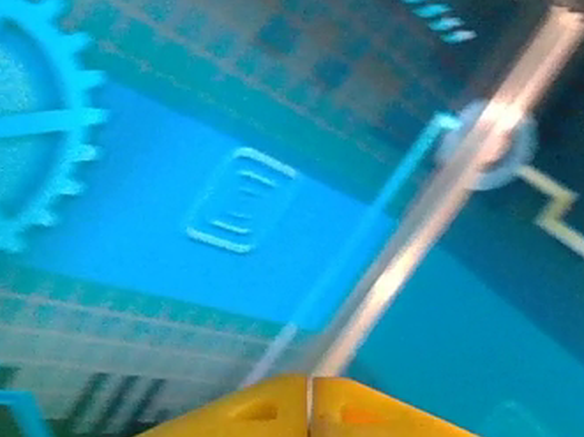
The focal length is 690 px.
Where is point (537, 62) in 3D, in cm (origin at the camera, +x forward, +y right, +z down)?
(85.3, 31.1, -19.8)

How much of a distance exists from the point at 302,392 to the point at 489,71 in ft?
2.741

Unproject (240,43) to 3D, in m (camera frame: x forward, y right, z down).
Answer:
(0.621, -0.047, -0.161)

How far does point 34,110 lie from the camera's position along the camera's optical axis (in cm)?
54.6

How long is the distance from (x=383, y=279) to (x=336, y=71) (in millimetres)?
326

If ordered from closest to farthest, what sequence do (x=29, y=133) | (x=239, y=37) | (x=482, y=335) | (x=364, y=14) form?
(x=29, y=133), (x=239, y=37), (x=364, y=14), (x=482, y=335)

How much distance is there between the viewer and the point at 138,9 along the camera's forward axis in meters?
0.545

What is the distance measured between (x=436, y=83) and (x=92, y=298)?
18.02 inches

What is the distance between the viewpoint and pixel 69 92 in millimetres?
553

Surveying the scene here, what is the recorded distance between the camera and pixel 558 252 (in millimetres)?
805

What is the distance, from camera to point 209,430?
78mm

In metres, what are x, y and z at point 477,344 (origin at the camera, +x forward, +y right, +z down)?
(0.845, 0.225, 0.152)

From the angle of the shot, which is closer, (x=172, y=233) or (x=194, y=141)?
(x=194, y=141)

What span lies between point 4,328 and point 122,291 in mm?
116

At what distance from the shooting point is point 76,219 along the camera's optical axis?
628 mm

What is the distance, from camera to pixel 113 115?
588 millimetres

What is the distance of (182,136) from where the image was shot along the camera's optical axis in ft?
2.111

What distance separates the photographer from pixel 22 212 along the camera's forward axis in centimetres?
59.2

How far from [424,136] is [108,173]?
0.408 m

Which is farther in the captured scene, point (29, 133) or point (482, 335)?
point (482, 335)

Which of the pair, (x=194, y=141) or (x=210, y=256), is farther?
(x=210, y=256)

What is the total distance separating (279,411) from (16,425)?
28.89 inches

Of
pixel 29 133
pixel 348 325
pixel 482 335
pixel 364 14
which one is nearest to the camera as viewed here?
pixel 29 133
